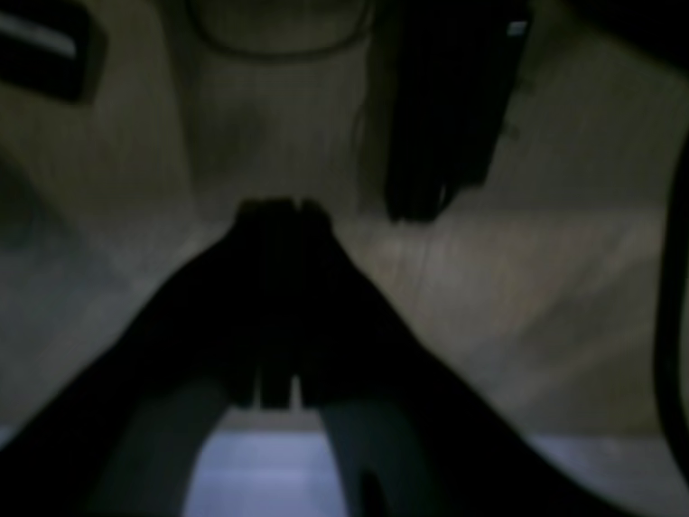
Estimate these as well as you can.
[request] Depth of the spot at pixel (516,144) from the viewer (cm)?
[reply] 68.5 centimeters
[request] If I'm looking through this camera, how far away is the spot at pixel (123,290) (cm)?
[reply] 80.0 centimeters
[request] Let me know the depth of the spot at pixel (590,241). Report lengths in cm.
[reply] 81.6 centimeters
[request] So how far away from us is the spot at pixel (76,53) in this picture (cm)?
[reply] 51.9 centimeters
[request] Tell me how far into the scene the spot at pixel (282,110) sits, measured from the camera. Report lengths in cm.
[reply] 61.3 centimeters
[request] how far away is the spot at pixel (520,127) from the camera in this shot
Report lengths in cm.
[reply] 66.8 centimeters
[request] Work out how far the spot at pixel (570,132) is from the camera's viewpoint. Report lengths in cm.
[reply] 67.8 centimeters
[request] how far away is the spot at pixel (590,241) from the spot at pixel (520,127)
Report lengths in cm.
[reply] 25.4 centimeters
